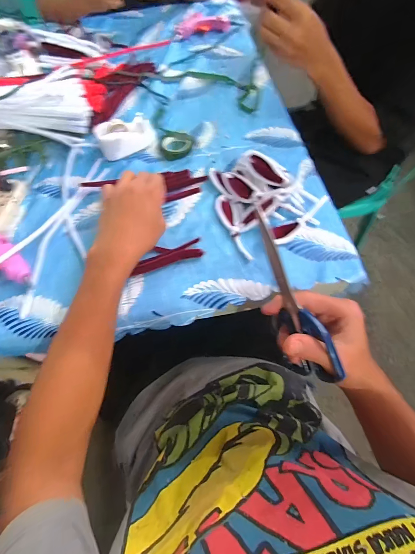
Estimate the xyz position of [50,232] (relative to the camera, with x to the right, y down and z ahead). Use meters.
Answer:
(-0.243, -0.069, 0.453)

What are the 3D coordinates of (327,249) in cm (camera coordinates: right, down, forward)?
(17.2, -3.9, 41.9)

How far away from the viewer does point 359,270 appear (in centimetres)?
40.5

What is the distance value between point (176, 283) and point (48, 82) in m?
0.439

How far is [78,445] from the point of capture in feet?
1.040

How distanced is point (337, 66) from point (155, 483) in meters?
0.704

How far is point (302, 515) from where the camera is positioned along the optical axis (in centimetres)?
26.2

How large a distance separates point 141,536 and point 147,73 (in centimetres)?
79.6

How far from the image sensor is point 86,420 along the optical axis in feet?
1.080

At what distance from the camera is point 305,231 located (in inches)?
16.96

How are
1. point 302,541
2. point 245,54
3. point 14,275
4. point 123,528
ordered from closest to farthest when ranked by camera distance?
point 302,541 < point 123,528 < point 14,275 < point 245,54

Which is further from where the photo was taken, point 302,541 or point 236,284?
point 236,284

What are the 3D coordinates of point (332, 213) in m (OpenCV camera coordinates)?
(0.191, -0.098, 0.448)

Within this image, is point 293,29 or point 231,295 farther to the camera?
point 293,29

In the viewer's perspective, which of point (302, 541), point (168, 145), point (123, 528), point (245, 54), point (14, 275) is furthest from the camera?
point (245, 54)

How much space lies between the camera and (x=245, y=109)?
0.580 m

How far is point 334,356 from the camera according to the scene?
0.267 m

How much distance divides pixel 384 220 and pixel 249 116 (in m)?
0.974

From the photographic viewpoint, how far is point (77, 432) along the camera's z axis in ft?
1.047

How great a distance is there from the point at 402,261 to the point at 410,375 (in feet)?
1.464

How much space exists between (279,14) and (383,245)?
107.5cm

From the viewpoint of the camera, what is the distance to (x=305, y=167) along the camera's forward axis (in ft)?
1.654
